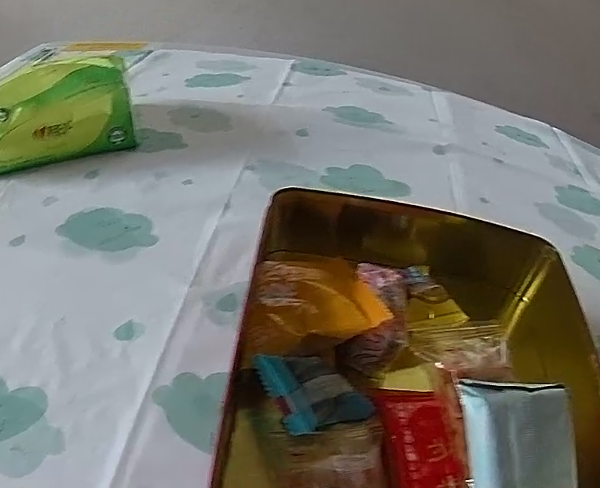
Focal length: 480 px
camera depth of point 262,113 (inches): 17.7
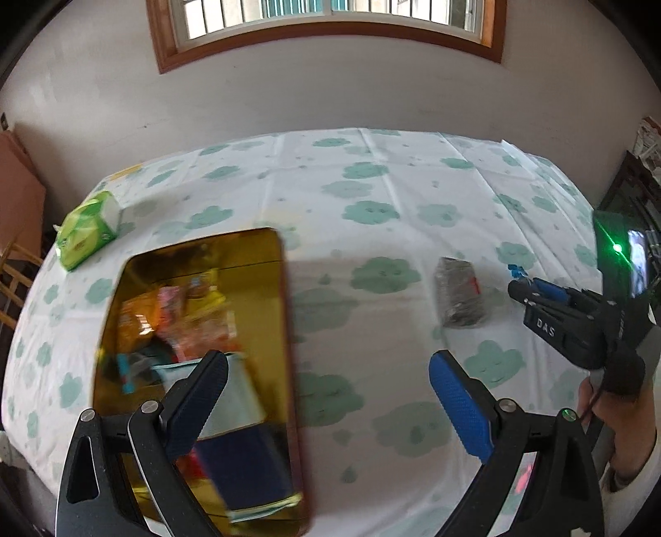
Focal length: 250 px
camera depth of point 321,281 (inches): 9.5
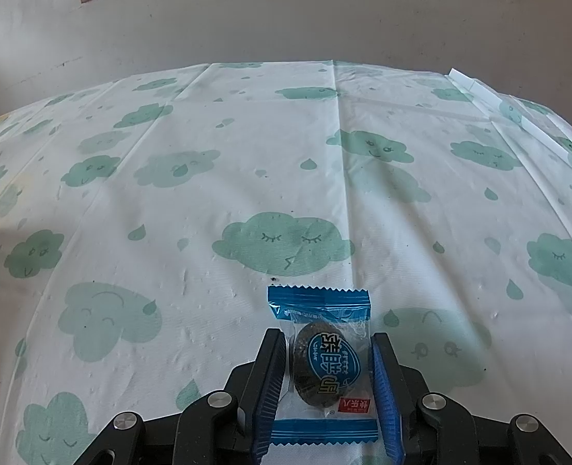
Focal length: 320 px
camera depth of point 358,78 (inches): 14.0
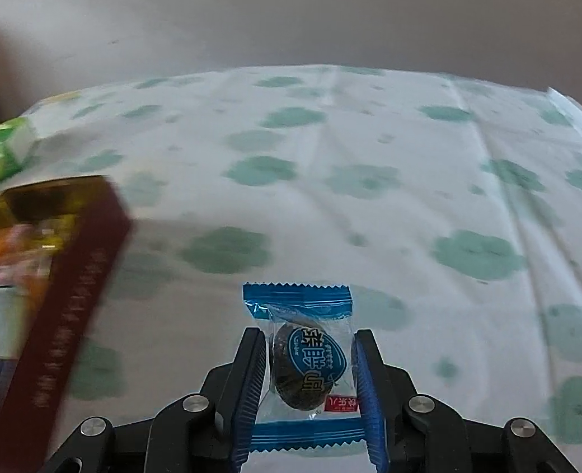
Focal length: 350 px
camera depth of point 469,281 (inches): 8.0
